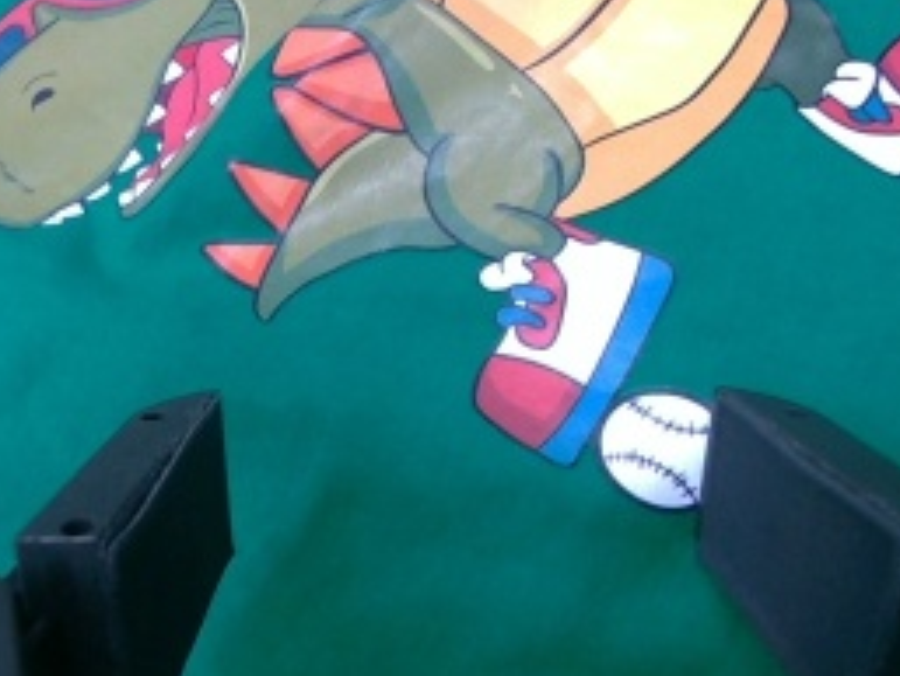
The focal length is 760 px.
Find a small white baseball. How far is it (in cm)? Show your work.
Position in the image: (656, 429)
Endpoints: (645, 502), (660, 394)
Size in the image = sqrt((660 - 645)^2 + (502 - 394)^2) = 109 px
True size: about 1.4 cm
Depth = focal length * true size / size in the image = 760 * 1.4 / 109 = 9.8 cm
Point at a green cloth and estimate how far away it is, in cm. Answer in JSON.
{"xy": [481, 642], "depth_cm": 9.0}
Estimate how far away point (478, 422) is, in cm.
10.1
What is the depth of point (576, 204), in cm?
11.7
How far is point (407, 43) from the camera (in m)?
0.143
